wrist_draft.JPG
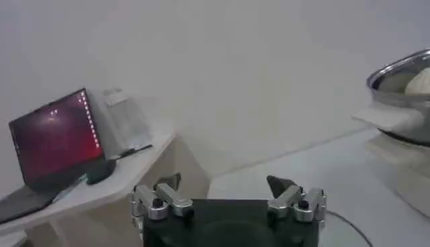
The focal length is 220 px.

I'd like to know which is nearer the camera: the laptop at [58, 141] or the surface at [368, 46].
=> The surface at [368, 46] is closer.
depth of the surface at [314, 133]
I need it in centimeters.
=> About 70.5 cm.
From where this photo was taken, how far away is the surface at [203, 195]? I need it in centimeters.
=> The camera is 80.3 cm from the surface at [203, 195].
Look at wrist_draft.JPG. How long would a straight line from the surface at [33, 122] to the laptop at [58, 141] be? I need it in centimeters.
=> Best guess: 12.9 cm.
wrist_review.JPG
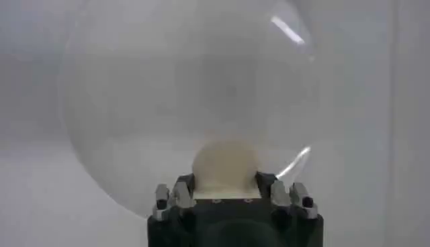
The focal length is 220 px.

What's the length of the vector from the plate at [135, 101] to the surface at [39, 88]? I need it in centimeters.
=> Looks like 10.5 cm.
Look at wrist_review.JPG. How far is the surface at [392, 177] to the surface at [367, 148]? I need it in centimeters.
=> That's roughly 7.4 cm.
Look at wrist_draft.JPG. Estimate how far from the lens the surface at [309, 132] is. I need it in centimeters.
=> Depth: 70.6 cm.
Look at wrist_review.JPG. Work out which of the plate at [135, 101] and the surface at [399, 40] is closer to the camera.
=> The plate at [135, 101], I think.
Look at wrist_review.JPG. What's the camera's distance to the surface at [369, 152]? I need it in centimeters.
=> Somewhere near 38.3 cm.
